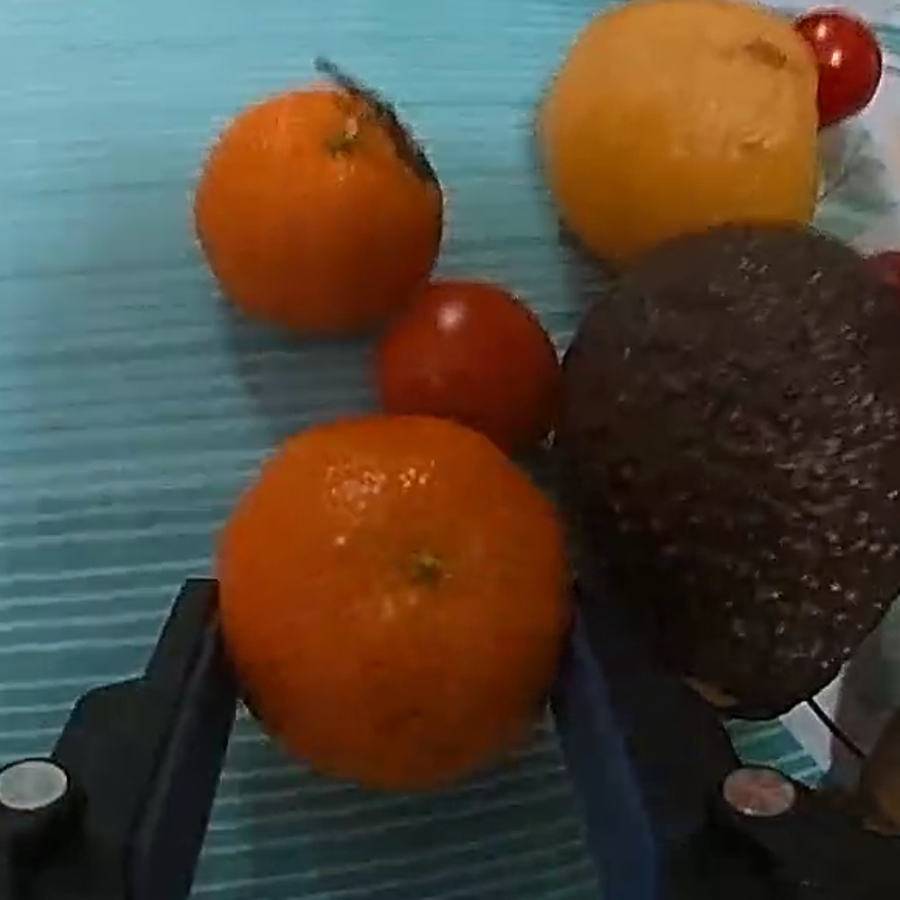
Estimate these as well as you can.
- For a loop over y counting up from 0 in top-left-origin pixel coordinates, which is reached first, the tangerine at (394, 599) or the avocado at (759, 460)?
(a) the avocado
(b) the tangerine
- a
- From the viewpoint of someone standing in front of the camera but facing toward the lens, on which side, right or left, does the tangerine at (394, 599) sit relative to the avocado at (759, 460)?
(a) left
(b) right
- b
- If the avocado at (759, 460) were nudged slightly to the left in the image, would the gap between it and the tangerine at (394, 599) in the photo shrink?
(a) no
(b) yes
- b
